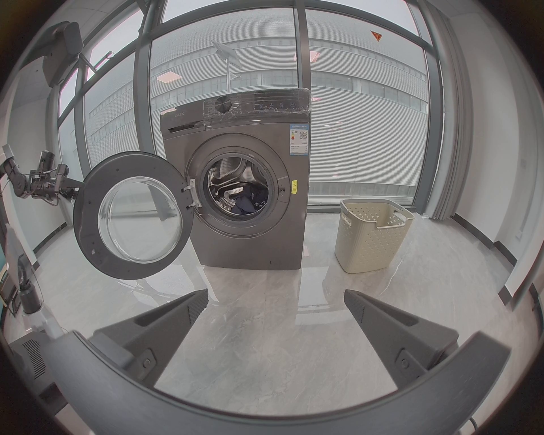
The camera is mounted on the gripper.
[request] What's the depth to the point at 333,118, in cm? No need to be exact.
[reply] 103
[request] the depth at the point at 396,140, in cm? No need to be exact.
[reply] 107
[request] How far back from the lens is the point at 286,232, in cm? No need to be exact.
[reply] 66
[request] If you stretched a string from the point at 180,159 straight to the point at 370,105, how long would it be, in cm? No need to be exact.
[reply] 150
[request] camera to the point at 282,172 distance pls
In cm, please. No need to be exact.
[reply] 54
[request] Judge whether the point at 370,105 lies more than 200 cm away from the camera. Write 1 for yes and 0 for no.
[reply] 0
